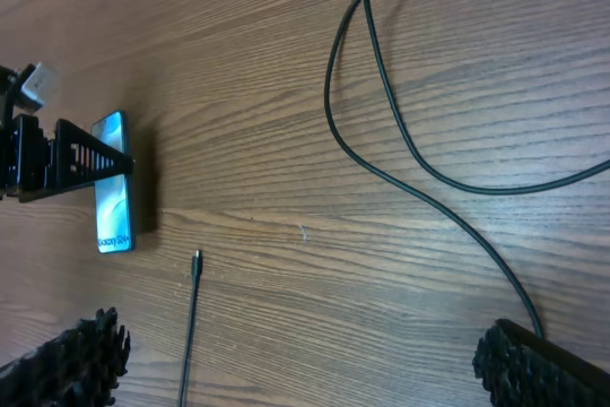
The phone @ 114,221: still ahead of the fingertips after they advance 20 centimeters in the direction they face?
yes
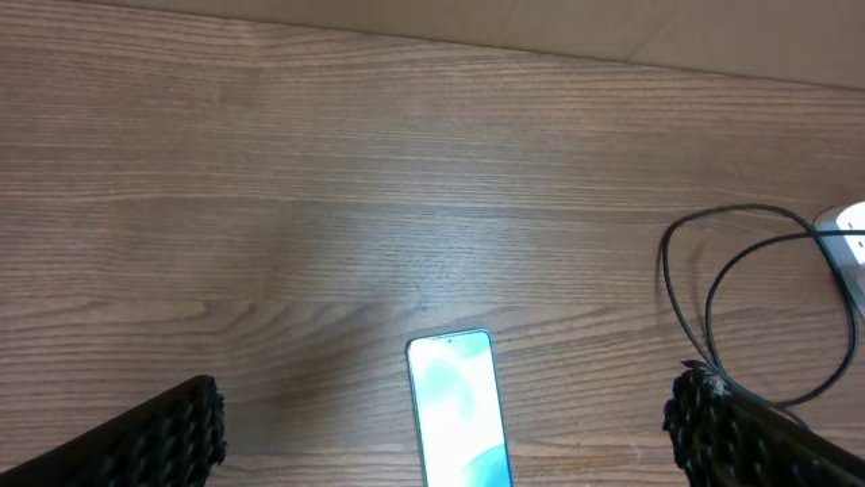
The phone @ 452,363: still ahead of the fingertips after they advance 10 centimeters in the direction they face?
yes
